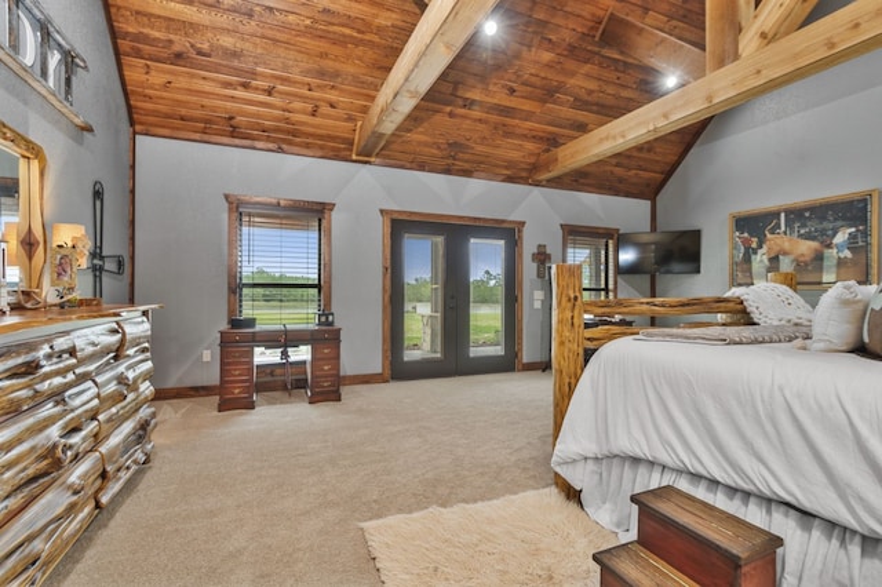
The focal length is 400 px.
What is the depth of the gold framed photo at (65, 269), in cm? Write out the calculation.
Opposite edges: (63, 245), (63, 292)
True size ≈ 28.7 cm
Apparent size = 292 - 245 = 47 px
Distance = focal length · true size / apparent size = 400 · 28.7 / 47 = 244.3 cm
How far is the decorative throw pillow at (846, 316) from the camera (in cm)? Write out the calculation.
Opposite edges: (851, 280), (832, 352)
True size ≈ 30.7 cm
Apparent size = √((851 - 832)² + (352 - 280)²) = 74 px
Distance = focal length · true size / apparent size = 400 · 30.7 / 74 = 165.9 cm
